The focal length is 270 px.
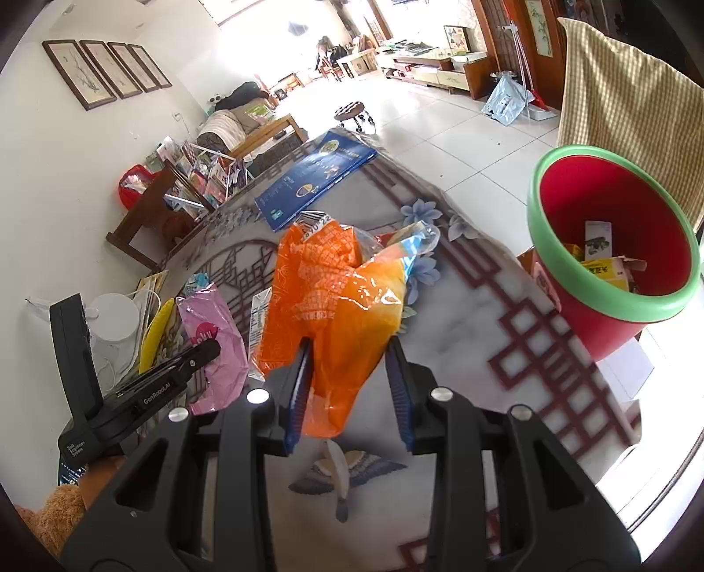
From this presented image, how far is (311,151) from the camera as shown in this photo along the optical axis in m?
0.642

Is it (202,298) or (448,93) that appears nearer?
(202,298)

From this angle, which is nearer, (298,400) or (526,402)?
(298,400)

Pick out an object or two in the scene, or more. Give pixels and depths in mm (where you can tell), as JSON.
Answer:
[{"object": "crumpled orange wrapper", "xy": [335, 285], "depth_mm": 122}, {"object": "checked cloth", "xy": [625, 105]}]

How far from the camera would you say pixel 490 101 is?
1622mm

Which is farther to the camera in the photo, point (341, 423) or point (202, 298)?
point (202, 298)

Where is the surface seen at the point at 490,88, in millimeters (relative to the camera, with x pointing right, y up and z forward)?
(1290, 1722, 1787)

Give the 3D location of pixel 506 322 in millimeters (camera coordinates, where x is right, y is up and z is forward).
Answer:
(155, -45, 235)

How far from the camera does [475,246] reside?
297 mm

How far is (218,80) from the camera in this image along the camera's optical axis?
8.155ft

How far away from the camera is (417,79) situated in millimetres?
2408

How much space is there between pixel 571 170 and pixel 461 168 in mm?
1375

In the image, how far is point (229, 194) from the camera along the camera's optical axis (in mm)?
1421

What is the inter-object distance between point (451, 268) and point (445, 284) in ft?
0.074

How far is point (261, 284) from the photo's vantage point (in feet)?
1.417

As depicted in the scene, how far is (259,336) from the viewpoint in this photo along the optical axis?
0.294 metres

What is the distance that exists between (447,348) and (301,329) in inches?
7.06

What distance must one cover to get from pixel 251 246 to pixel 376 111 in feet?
8.611
